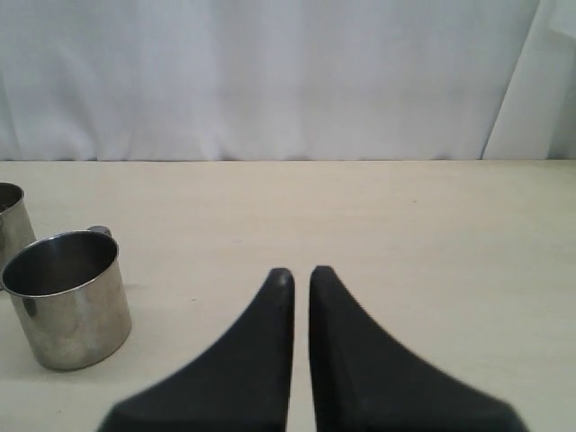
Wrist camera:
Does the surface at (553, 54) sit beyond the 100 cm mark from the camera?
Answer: Nope
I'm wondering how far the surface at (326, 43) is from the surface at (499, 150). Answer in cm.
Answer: 33.0 cm
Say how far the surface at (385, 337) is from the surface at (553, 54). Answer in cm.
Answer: 70.0 cm
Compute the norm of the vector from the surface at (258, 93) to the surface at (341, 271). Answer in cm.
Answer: 32.1 cm
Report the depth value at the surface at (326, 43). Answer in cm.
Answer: 62.5 cm
